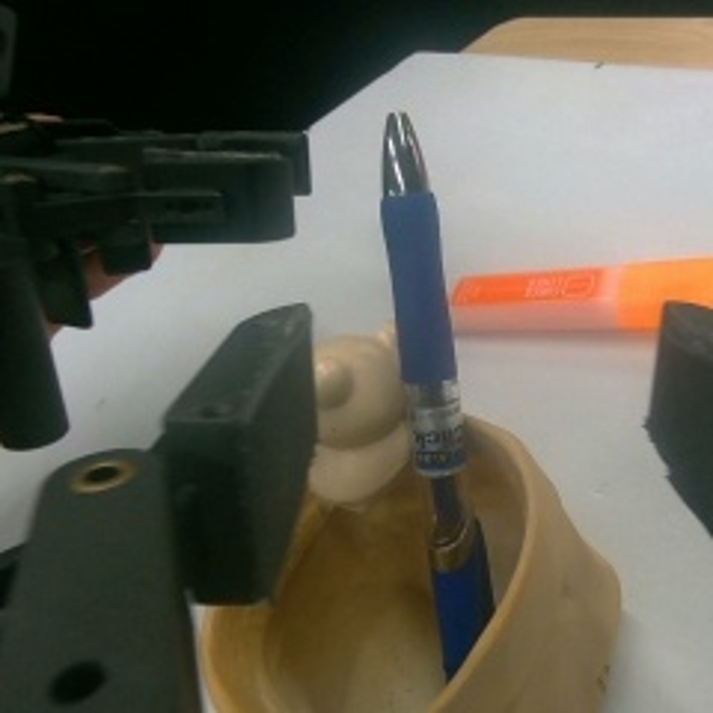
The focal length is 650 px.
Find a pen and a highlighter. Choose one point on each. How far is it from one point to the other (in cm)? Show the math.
Pen: pixel (405, 209), depth ~ 12.7 cm
Highlighter: pixel (580, 298), depth ~ 24.7 cm
Gap in the image plane ~ 6.1 cm
Depth gap = 24.7 - 12.7 = 12.0 cm
Straight-line distance = sqrt(gap in the image plane**2 + depth gap**2) = sqrt(6.1**2 + 12.0**2) = 13.5 cm
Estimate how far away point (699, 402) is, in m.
0.09
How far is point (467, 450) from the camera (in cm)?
14.5
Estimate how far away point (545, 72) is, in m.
0.44
